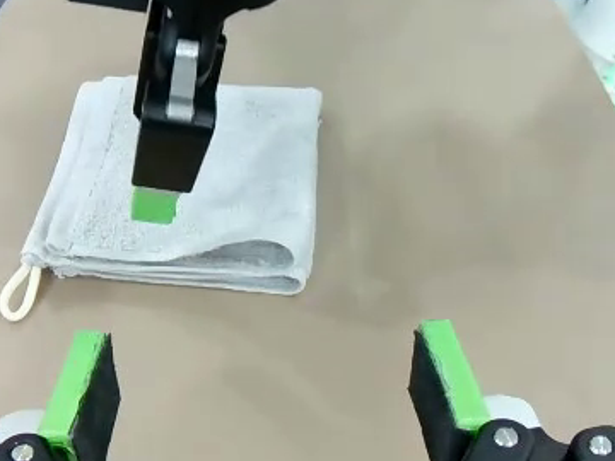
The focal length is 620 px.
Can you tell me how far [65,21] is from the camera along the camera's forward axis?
531 mm

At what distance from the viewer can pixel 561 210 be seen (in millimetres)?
435

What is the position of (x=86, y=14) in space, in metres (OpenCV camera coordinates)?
(-0.211, -0.205, 0.541)

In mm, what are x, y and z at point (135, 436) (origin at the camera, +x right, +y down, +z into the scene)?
(-88, 109, 304)

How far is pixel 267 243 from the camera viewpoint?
0.39 metres

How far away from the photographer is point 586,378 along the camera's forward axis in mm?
349

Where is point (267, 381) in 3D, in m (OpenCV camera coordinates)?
(-0.021, 0.083, 0.332)

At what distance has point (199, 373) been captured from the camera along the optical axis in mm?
332

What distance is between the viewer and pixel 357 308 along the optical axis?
369mm

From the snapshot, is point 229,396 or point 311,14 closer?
point 229,396

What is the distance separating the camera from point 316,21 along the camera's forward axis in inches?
22.00

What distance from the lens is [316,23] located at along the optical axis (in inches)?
22.01

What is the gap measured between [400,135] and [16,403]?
0.33 meters

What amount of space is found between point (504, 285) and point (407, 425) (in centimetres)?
12.0

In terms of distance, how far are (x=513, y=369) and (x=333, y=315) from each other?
113 millimetres

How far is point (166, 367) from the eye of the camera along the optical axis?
0.33 meters

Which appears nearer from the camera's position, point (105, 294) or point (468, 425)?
point (468, 425)

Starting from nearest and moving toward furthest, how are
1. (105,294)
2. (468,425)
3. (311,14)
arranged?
(468,425)
(105,294)
(311,14)

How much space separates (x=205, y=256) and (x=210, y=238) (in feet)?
0.04

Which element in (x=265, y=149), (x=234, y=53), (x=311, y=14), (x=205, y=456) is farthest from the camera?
(x=311, y=14)

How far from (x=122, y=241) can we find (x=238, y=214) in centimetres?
7.8

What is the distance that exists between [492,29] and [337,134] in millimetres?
242
